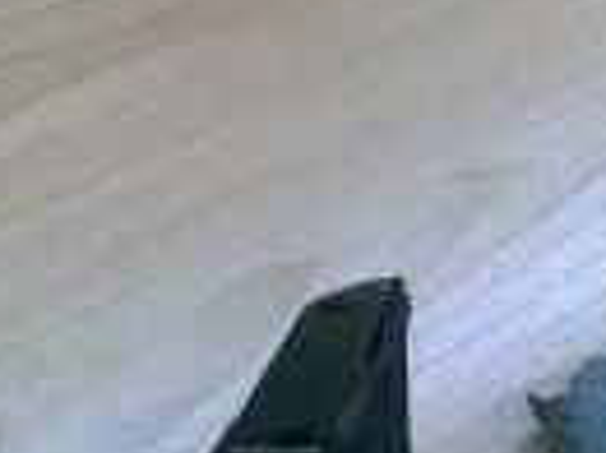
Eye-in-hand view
Measured from the camera, the spot at pixel (48,395) is 6.2 in away.
Measured from the camera, the spot at pixel (520,90) is 6.9 in away.
Going straight from the spot at pixel (30,57) to the spot at pixel (48,395) covers 2.5 in.
